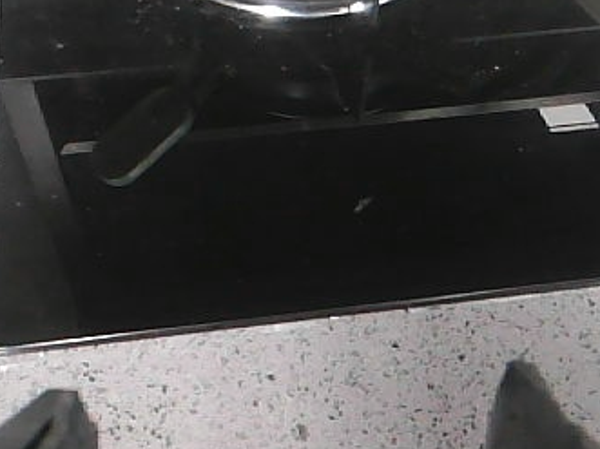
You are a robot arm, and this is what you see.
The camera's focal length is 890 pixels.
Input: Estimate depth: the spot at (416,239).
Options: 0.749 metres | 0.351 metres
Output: 0.351 metres
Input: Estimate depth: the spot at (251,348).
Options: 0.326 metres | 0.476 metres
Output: 0.326 metres
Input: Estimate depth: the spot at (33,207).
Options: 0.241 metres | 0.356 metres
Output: 0.356 metres
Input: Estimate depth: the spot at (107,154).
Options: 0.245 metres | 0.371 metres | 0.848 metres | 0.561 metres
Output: 0.371 metres
